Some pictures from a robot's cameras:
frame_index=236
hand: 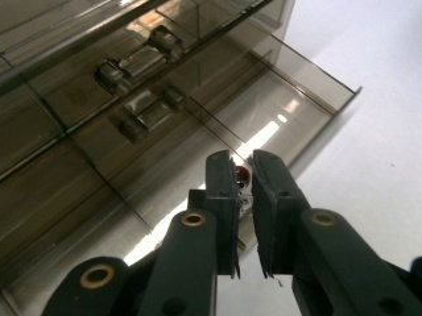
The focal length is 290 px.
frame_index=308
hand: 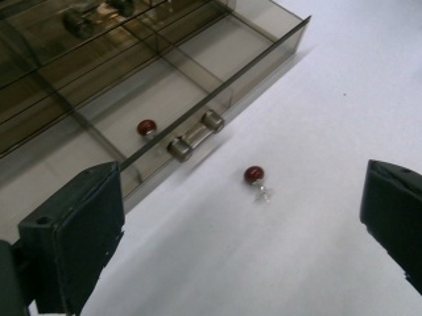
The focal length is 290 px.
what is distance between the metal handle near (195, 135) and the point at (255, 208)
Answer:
5.0 cm
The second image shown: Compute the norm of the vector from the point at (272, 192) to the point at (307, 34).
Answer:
14.3 cm
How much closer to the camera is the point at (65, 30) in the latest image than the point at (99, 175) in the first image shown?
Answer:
3.5 cm
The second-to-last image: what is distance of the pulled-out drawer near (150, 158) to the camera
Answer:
17.9 cm
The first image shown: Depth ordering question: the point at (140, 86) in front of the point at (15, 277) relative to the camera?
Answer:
yes
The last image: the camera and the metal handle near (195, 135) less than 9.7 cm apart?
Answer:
no
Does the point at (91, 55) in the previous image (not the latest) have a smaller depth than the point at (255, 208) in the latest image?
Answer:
yes
